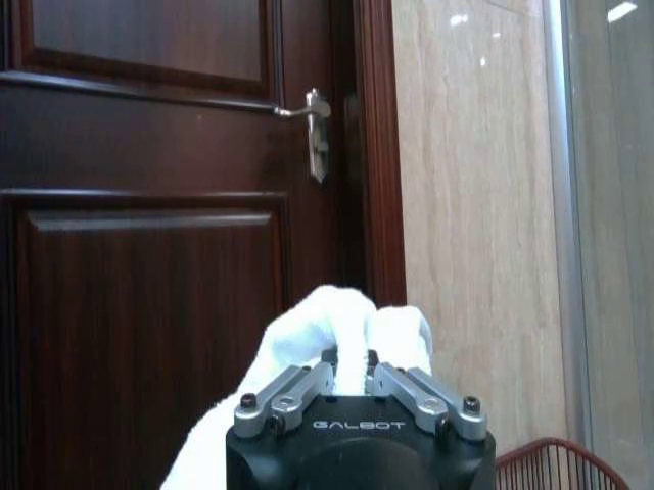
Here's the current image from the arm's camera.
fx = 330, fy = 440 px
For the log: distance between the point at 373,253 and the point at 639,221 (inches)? It's about 23.5 inches.
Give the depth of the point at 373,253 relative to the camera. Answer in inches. Somewhere near 24.4 inches.
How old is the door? The photo doesn't show how old the door is.
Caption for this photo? Robot gripper holding white fabric near a door
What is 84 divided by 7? 84 divided by 7 is 12.
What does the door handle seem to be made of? It seems to be made of silvery metal.
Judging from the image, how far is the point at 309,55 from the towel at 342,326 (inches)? About 23.2 inches.
